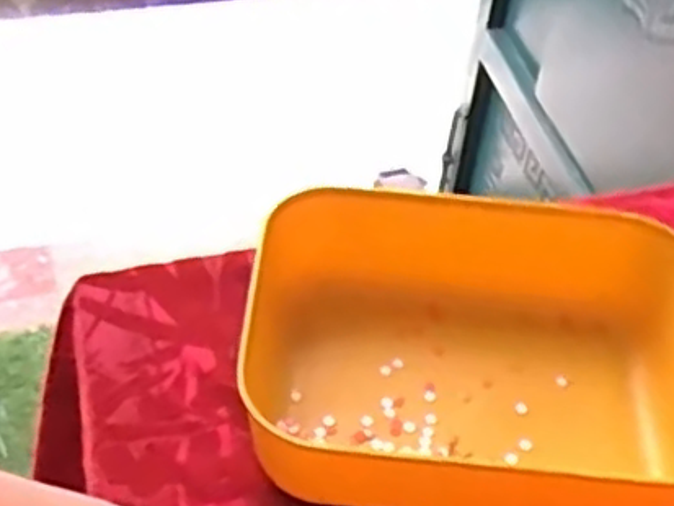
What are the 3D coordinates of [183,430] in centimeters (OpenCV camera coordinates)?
(-6.5, 7.5, 40.9)

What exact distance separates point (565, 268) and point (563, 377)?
51mm

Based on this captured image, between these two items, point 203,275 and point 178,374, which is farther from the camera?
point 203,275

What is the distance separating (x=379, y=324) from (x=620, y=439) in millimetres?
117

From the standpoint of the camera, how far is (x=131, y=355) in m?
0.43

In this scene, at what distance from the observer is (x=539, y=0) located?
1.27 m

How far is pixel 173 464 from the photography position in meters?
0.40

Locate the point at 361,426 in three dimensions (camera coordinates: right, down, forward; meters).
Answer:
(0.010, 0.074, 0.417)

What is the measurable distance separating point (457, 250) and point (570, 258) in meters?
0.05

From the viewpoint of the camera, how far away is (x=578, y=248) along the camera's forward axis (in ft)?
1.48

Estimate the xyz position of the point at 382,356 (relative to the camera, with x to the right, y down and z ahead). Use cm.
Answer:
(2.1, 4.7, 44.5)

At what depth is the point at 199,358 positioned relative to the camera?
0.44 meters

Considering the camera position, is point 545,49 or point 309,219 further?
point 545,49

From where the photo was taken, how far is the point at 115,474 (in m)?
0.40

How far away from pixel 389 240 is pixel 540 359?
0.09 metres

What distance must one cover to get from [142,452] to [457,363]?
0.15m

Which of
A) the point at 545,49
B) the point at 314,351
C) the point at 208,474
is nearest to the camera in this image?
the point at 208,474

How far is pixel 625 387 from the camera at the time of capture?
0.44m

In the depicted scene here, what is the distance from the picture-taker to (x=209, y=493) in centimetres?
39.4

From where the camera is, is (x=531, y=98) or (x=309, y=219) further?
(x=531, y=98)

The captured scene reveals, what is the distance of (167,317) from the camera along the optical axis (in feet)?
1.49

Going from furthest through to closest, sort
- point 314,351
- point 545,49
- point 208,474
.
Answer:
1. point 545,49
2. point 314,351
3. point 208,474

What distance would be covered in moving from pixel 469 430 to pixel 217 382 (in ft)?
0.36
